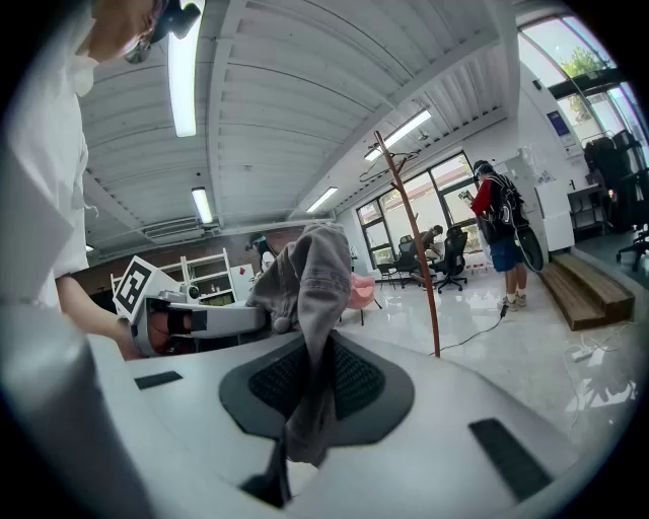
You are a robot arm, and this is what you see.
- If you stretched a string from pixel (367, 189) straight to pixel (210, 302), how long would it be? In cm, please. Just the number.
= 513.2
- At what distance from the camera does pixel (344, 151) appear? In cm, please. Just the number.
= 223.0
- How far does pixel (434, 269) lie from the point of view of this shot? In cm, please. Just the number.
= 242.6
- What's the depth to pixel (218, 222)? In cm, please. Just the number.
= 348.3
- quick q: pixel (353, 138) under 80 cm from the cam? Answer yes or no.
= no
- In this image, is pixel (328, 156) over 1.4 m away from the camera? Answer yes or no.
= yes
